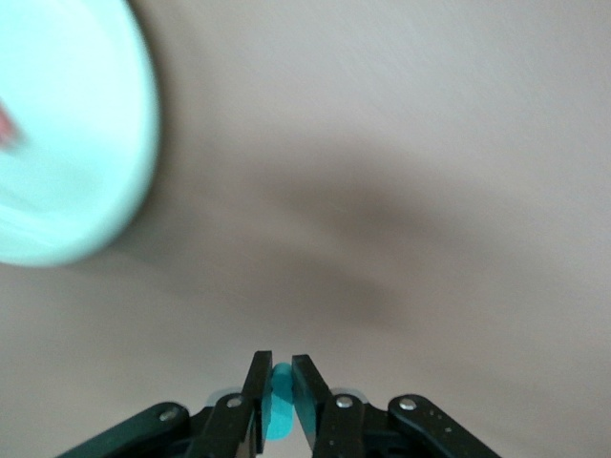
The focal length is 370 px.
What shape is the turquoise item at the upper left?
The part in view has a curved edge, so it looks round.
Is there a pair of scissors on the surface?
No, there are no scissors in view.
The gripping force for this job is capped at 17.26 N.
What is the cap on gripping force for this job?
The gripping force is capped at 17.26 N.
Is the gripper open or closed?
Almost fully closed
Can you tell how far the spot at pixel (324, 256) is from the camera? (in centimetres)
22.6
